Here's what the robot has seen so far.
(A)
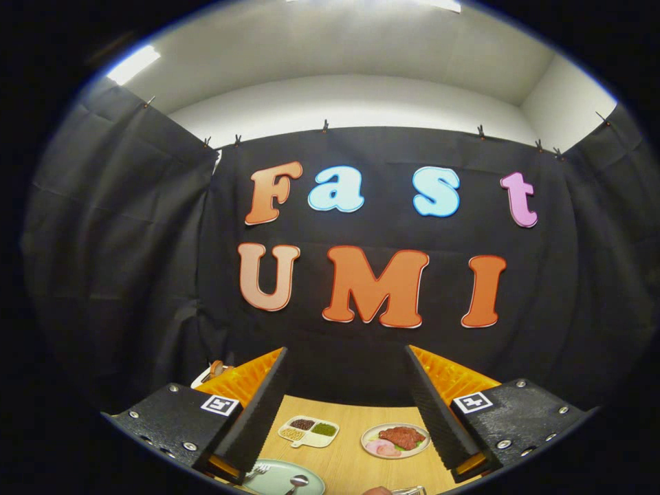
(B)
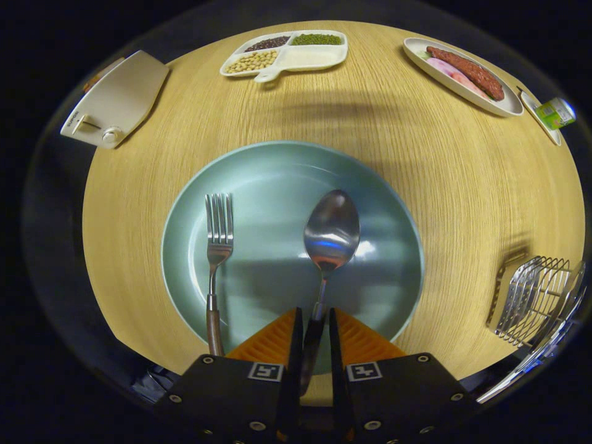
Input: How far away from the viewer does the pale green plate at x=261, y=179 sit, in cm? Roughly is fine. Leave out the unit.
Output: 16
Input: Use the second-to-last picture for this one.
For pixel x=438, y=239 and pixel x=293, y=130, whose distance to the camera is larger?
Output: pixel x=293, y=130
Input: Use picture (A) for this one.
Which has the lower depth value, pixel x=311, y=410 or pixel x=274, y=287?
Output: pixel x=311, y=410
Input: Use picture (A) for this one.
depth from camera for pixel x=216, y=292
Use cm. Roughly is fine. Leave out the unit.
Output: 98
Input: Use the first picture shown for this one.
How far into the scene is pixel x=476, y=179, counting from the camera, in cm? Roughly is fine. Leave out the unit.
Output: 73
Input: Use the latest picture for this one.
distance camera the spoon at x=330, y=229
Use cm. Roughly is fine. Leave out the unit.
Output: 14
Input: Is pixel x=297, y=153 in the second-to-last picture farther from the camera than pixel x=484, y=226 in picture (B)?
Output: yes
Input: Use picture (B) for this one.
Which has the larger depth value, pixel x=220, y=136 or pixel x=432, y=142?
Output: pixel x=220, y=136
